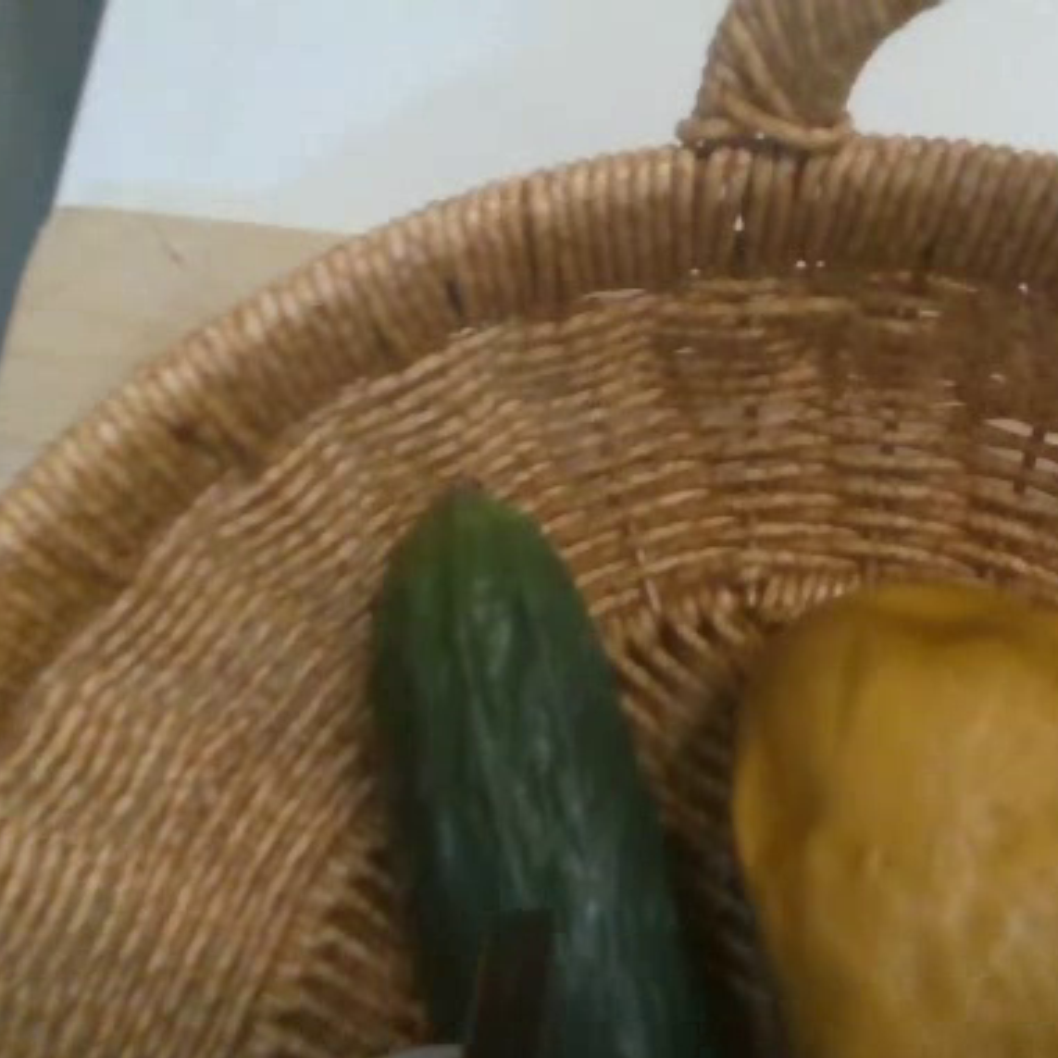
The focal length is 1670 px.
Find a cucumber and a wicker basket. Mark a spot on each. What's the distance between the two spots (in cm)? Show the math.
Cucumber: pixel (523, 792), depth ≈ 23.1 cm
Wicker basket: pixel (87, 831), depth ≈ 25.1 cm
Difference in the image plane ≈ 6.6 cm
Depth difference = 25.1 − 23.1 = 2.0 cm
Straight-line distance = √(difference in the image plane² + depth difference²) = √(6.6² + 2.0²) = 6.9 cm
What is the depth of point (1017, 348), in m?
0.235
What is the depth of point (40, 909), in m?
0.250
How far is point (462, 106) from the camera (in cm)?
32.4
